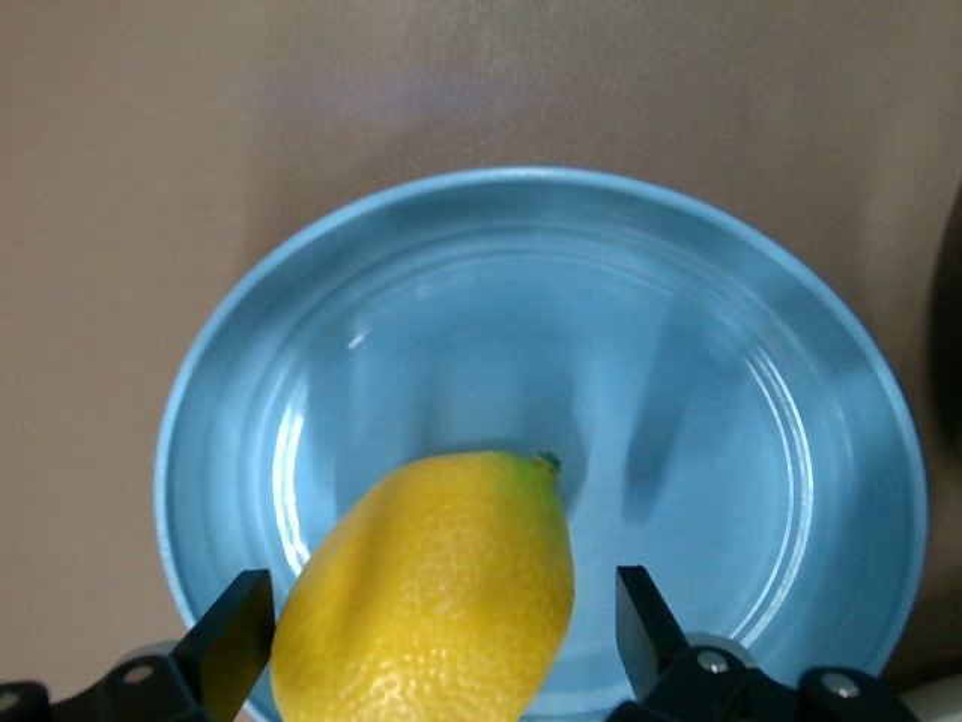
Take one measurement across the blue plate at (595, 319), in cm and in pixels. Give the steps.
Physical size ≈ 18.1 cm
Opposite edges: (195, 342), (923, 543)
Apparent size = sqrt((923 - 195)^2 + (543 - 342)^2) = 755 px
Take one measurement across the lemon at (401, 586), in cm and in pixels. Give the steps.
Physical size ≈ 6.3 cm
Opposite edges: (293, 586), (573, 586)
Apparent size = 573 - 293 = 280 px
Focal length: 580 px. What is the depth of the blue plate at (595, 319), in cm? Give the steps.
Depth = focal length * physical size / apparent size = 580 * 18.1 / 755 = 13.9 cm
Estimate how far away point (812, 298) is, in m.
0.126
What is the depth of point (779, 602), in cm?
16.4
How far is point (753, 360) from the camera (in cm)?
14.2
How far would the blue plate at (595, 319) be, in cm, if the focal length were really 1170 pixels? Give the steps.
Depth = focal length * physical size / apparent size = 1170 * 18.1 / 755 = 28.0 cm
